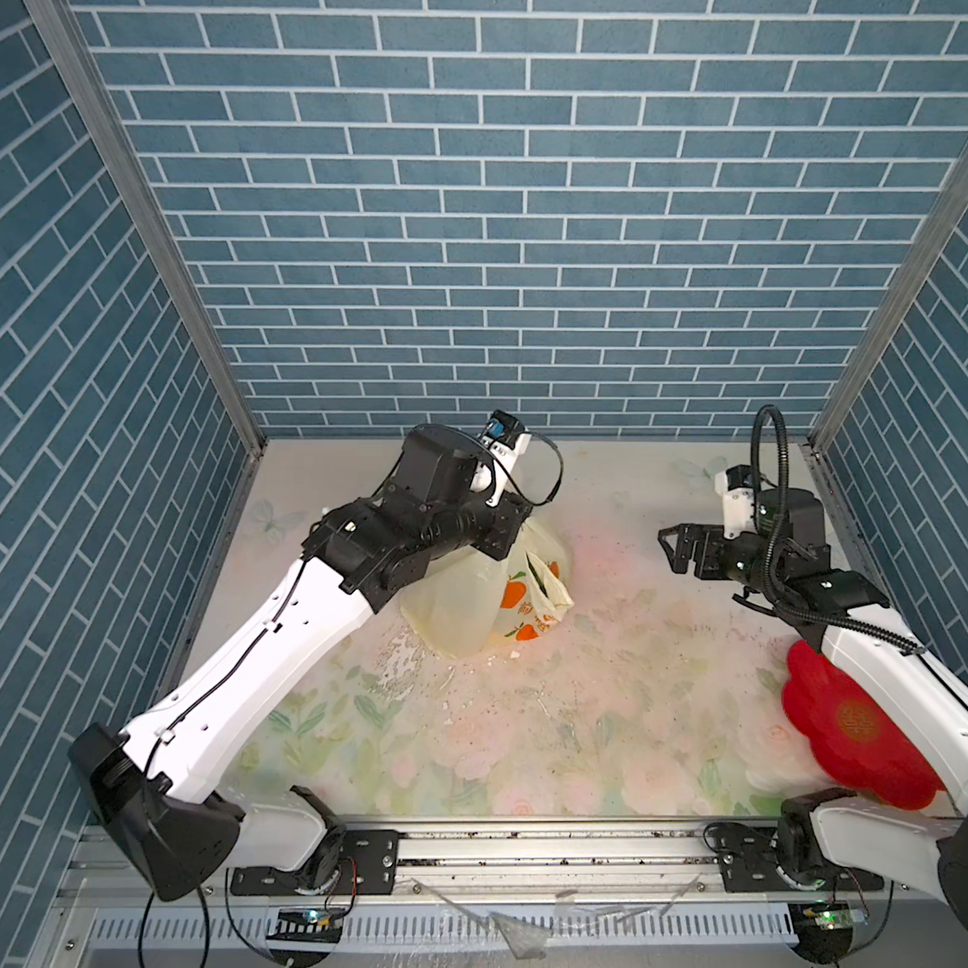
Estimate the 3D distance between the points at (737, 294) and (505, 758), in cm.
83.3
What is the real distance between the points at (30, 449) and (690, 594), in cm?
95.0
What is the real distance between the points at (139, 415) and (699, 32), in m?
0.927
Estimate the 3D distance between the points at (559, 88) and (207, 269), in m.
0.618
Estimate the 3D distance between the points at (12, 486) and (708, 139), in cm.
97.4
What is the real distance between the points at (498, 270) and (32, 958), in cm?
109.4
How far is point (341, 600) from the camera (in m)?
0.453
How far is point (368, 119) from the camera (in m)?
0.810
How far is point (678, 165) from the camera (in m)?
0.852
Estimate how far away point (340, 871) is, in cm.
73.7
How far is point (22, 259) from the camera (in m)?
0.674
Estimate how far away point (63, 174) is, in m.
0.743
